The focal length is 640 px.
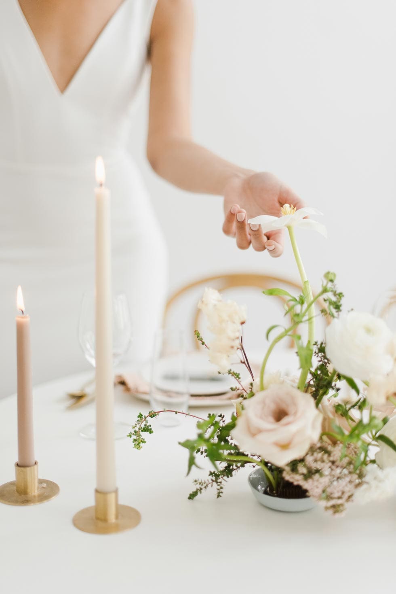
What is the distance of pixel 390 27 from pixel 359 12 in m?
0.17

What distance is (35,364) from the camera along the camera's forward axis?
5.72 feet

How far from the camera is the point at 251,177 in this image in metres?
1.10

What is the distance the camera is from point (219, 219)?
3256 millimetres

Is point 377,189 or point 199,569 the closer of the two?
point 199,569

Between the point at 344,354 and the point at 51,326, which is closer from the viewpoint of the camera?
the point at 344,354

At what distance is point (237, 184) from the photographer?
3.80 ft

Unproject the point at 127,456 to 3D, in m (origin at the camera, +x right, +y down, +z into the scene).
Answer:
(-0.10, 0.23, 0.92)

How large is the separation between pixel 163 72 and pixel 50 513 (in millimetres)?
1182

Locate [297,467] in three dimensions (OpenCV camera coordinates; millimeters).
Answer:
(99, 170, 638)

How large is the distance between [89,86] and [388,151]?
78.6 inches

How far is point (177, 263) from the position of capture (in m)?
3.27

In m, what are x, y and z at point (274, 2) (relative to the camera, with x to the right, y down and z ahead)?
(0.37, -1.41, 3.07)

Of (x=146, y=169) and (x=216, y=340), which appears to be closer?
(x=216, y=340)

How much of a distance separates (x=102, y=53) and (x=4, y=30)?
25 centimetres

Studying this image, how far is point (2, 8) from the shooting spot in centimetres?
158

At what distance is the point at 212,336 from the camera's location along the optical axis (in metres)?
3.17

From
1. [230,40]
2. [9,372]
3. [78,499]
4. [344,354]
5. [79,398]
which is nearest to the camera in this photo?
[344,354]

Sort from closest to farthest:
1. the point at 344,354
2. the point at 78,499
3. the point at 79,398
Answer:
1. the point at 344,354
2. the point at 78,499
3. the point at 79,398

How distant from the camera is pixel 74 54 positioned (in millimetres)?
1668

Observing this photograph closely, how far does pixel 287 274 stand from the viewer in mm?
3283

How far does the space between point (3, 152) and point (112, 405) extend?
122 cm

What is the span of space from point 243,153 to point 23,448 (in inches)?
105
